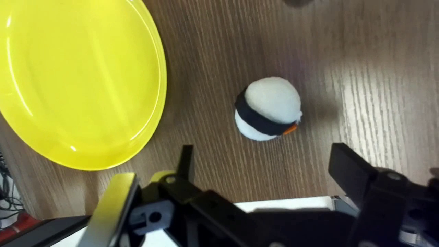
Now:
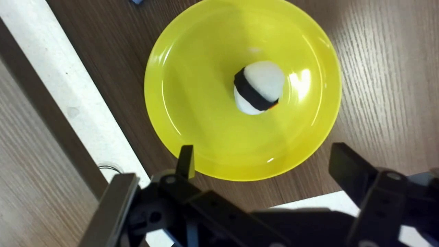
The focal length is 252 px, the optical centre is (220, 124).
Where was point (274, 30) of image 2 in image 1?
[112, 0]
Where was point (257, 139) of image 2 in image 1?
[101, 121]
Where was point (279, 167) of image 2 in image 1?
[117, 157]
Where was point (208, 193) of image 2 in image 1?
on the gripper
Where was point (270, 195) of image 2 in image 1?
hidden
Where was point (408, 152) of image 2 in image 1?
[255, 164]
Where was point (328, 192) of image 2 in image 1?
hidden
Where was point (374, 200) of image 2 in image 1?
on the gripper
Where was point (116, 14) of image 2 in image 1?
out of view
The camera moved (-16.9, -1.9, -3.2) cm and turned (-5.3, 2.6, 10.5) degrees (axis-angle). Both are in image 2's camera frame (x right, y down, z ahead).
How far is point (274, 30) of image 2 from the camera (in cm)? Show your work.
Same point in image 1: (112, 0)
Lens distortion: small
Corrected for the turn = (112, 0) rotated by (5.3, -2.6, -10.5) degrees = (68, -9)
Shift in x = 68 - 274 = -206 px
Pixels from centre = 68 - 220 = -152 px
Depth = (focal length * move right - pixels from centre * move ahead) / shift = (252 * (-16.9) - (-152) * (-3.2)) / (-206) = (-4258.8 - 486.4) / (-206) = -4745.2 / (-206) = 23.0 cm
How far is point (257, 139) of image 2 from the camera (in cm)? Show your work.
Same point in image 1: (101, 121)
Lens distortion: small
Corrected for the turn = (101, 121) rotated by (5.3, -2.6, -10.5) degrees = (86, 121)
Shift in x = 86 - 257 = -171 px
Pixels from centre = 86 - 220 = -134 px
Depth = (focal length * move right - pixels from centre * move ahead) / shift = (252 * (-16.9) - (-134) * (-3.2)) / (-171) = (-4258.8 - 428.8) / (-171) = -4687.6 / (-171) = 27.4 cm
